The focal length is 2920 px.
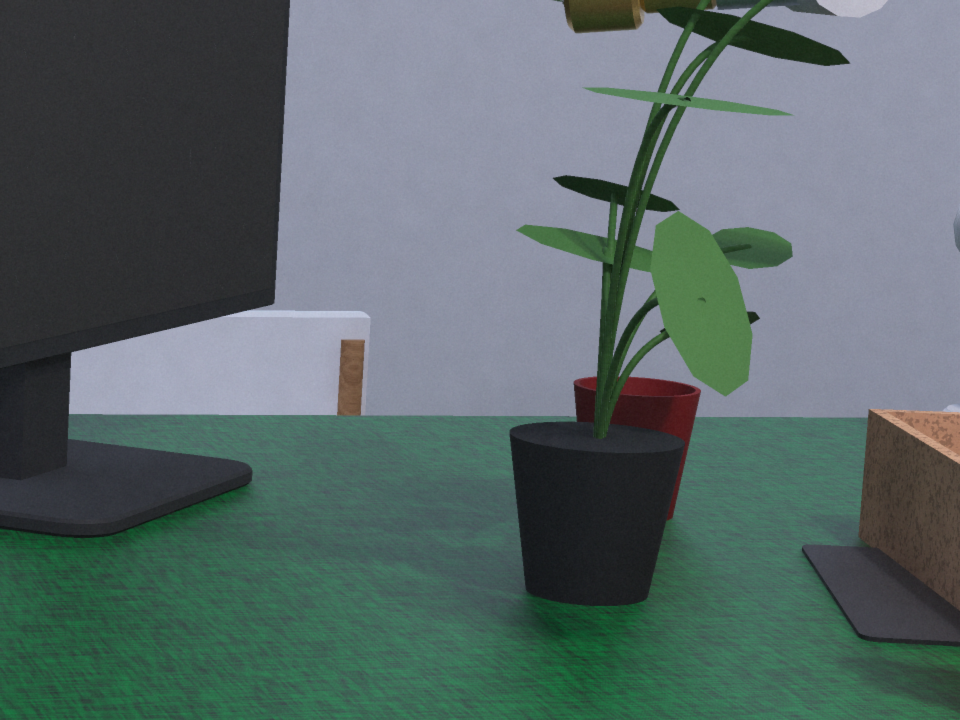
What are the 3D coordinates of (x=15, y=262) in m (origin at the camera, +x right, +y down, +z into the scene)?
(-0.253, -0.053, 1.590)

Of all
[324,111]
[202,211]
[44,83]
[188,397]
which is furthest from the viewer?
[324,111]

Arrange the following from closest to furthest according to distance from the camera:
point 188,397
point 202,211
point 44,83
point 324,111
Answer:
point 44,83 → point 202,211 → point 188,397 → point 324,111

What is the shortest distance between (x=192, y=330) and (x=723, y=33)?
1.796 meters

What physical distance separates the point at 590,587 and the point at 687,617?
51 millimetres

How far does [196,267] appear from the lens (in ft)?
5.944

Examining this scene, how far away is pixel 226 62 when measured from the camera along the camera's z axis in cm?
182.2

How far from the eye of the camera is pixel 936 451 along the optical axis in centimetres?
154.1

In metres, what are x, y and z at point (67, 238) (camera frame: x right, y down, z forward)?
(-0.233, -0.069, 1.644)

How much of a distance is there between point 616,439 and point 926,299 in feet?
11.068

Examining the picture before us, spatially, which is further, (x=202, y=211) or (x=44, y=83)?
(x=202, y=211)

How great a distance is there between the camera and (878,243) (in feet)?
15.520

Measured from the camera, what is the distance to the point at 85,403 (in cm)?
317.2

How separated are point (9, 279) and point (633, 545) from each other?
38.1cm

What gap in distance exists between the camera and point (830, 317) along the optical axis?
471.7 cm

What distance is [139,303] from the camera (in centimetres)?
174.1

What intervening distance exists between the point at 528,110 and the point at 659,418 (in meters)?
2.818

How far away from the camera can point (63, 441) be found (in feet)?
5.538

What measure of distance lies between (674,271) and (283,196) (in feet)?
9.883

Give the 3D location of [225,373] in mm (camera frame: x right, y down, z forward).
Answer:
(-282, 15, 3229)

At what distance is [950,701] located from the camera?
131.5cm

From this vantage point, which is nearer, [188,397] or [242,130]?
[242,130]
